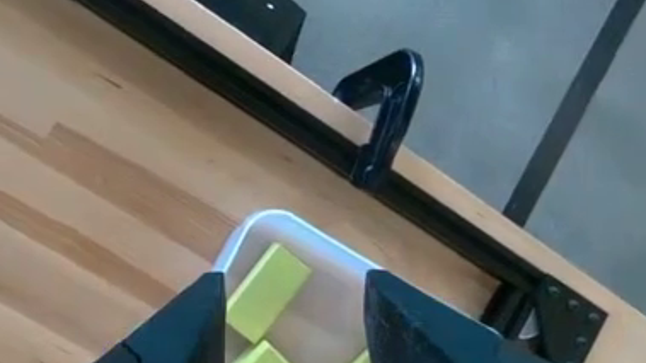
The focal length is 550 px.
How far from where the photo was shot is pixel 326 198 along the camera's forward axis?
1.289 ft

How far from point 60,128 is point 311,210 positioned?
175mm

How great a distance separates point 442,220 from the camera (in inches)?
15.88

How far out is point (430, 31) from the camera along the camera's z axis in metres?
1.391

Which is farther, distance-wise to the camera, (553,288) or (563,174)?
(563,174)

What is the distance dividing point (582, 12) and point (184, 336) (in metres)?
1.689

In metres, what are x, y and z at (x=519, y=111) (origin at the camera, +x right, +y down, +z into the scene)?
(0.483, -0.174, 1.470)

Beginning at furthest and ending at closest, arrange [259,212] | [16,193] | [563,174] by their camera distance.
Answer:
1. [563,174]
2. [259,212]
3. [16,193]

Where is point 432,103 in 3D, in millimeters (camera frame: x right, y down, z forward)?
(255, -187, 1384)

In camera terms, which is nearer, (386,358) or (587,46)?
(386,358)

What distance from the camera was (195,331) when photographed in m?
0.076

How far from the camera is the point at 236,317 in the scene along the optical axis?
35.3 cm

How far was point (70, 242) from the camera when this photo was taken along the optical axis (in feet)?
1.093

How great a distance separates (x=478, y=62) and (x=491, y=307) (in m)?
1.109

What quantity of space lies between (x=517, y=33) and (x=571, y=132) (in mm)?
292

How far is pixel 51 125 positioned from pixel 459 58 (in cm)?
122.1

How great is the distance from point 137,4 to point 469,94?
1184 millimetres

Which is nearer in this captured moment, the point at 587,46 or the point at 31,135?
the point at 31,135

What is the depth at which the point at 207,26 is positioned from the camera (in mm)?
367

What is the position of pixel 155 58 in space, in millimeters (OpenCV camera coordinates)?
(-110, -81, 355)

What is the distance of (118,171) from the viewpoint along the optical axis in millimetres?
345

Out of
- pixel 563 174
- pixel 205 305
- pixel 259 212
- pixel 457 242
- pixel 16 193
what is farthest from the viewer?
pixel 563 174

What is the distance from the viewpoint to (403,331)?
0.283ft
